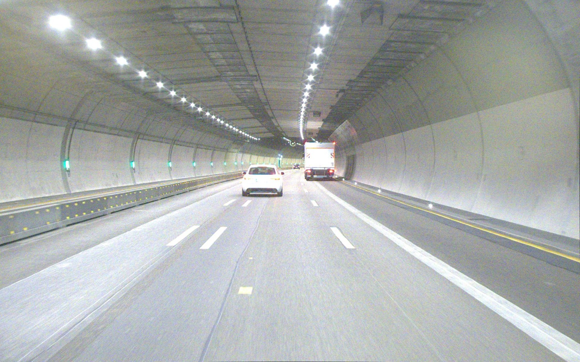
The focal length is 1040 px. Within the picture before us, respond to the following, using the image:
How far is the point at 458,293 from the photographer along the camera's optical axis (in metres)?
12.3

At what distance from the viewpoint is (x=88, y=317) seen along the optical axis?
9.97 meters

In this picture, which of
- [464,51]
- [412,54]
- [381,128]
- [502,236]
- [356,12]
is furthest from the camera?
[381,128]

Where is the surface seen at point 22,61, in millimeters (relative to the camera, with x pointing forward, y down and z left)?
(33229, -3703, 8515)

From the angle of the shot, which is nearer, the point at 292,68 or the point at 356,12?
the point at 356,12

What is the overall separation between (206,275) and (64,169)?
105ft

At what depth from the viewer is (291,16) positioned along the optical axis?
1036 inches

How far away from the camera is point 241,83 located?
49.3 meters

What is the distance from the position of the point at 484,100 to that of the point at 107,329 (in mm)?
22160

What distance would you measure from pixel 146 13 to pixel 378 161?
47696 millimetres

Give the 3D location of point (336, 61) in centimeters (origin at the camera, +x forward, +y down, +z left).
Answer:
(3564, -397, -166)

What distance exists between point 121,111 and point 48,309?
148ft

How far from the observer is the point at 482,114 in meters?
31.0

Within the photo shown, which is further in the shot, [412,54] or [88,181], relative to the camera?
[88,181]

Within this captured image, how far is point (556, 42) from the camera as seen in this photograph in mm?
20703

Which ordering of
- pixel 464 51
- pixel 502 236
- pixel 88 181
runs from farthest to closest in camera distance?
pixel 88 181, pixel 464 51, pixel 502 236

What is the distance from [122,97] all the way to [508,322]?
43740mm

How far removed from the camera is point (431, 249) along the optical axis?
18302mm

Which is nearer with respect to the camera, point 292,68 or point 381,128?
point 292,68

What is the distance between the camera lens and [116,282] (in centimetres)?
1304

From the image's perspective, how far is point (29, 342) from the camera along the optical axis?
28.6ft

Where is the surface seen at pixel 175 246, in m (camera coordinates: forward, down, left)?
(18.66, 1.25, 2.02)

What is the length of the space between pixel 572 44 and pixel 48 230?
11036 millimetres
